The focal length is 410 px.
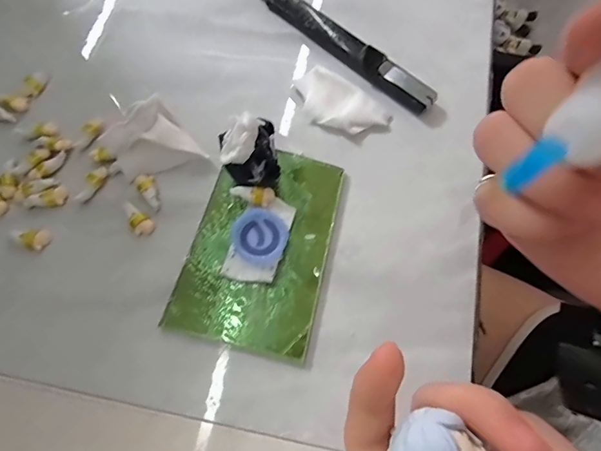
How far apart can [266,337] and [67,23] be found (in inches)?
9.04

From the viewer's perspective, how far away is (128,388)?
186 mm

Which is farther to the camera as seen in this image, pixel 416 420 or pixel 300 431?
pixel 300 431

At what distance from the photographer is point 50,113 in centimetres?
23.1

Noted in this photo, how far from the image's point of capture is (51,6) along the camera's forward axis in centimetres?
26.3

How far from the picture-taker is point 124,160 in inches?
8.57

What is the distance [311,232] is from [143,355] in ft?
0.33

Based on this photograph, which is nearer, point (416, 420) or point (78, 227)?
point (416, 420)

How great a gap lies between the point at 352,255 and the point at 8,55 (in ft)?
0.77

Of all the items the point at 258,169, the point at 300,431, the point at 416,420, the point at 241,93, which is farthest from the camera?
the point at 241,93

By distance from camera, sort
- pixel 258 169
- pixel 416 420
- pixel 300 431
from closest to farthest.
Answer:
1. pixel 416 420
2. pixel 300 431
3. pixel 258 169

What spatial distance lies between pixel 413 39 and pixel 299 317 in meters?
0.19

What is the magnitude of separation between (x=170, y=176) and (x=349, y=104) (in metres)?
0.11

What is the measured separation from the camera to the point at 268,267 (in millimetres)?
198

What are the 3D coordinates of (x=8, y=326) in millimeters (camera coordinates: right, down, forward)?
(-137, 48, 194)

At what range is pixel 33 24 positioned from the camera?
0.26m

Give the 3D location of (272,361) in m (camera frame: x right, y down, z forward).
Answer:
(-0.013, 0.062, 0.190)

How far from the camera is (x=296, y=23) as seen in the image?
0.26 m

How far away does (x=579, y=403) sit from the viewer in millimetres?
184

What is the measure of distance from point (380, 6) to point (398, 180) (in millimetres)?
132

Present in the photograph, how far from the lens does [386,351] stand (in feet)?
0.42

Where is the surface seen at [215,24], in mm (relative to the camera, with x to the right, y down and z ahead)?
(-53, -126, 258)

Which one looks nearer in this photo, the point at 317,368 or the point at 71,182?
the point at 317,368
